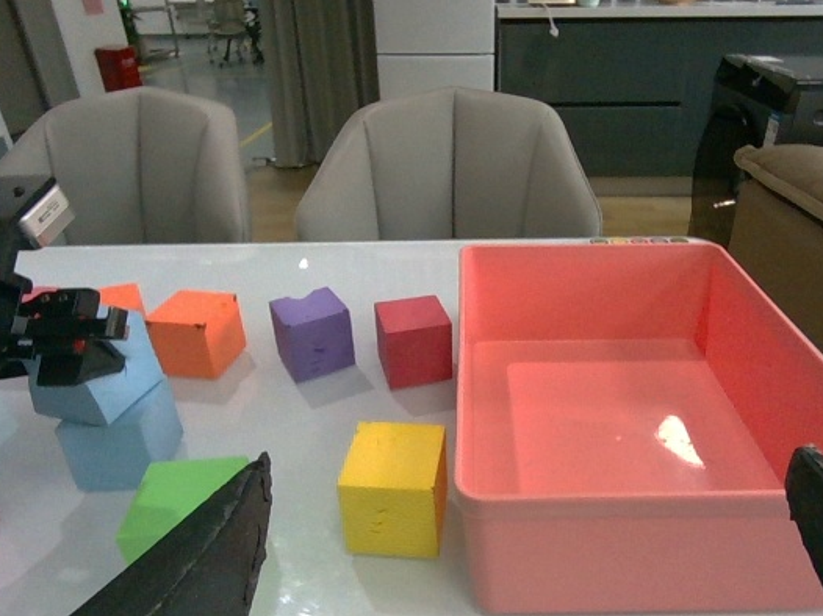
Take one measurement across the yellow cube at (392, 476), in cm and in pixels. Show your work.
Physical size ≈ 8.7 cm
Edges: (392, 422), (392, 557)
Size in the image = 557 - 422 = 135 px
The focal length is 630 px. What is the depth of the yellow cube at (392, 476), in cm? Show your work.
Depth = focal length × physical size / size in the image = 630 × 8.7 / 135 = 40.6 cm
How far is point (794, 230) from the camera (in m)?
1.42
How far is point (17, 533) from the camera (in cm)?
42.9
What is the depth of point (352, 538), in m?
0.40
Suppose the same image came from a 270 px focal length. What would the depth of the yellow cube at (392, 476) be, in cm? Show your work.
Depth = focal length × physical size / size in the image = 270 × 8.7 / 135 = 17.4 cm
